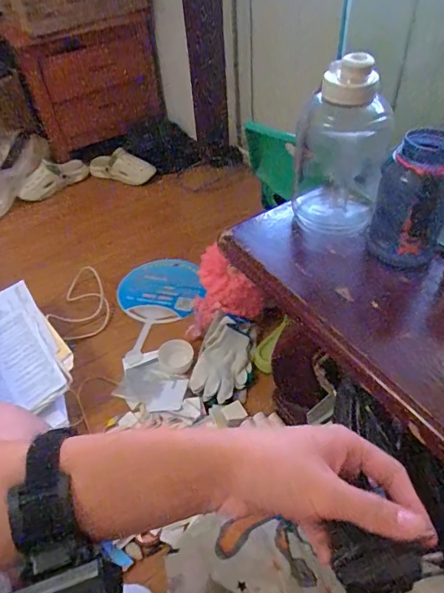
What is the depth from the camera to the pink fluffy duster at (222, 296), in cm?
115.3
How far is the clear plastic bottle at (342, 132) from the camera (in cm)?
65.2
